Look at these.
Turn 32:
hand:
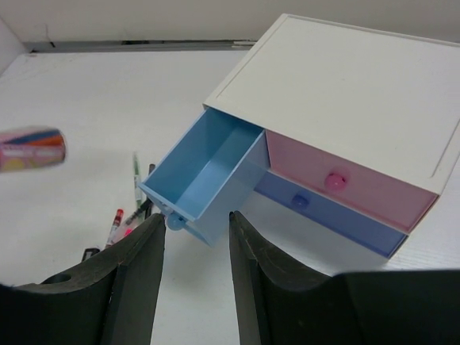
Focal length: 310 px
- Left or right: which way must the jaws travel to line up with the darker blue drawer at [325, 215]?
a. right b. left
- a
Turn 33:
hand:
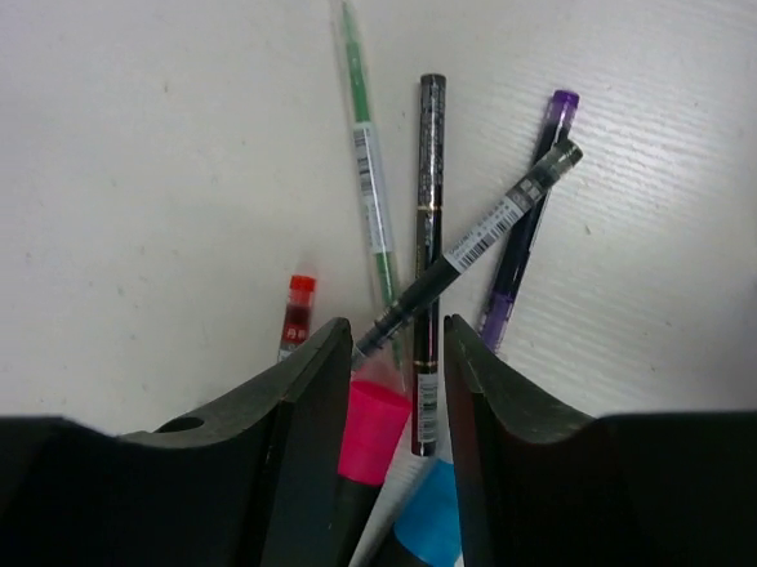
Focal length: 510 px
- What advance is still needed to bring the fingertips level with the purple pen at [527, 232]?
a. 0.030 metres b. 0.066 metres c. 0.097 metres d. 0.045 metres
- d
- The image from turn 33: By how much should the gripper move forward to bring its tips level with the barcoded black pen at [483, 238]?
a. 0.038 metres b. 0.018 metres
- a
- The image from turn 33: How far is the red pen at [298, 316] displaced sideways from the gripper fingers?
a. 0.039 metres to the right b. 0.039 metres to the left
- b
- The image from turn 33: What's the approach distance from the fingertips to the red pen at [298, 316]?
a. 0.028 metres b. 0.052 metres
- a
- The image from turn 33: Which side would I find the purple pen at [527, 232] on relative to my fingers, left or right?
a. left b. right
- b
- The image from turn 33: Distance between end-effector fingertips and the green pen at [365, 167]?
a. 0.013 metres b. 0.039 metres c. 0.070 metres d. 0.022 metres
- c
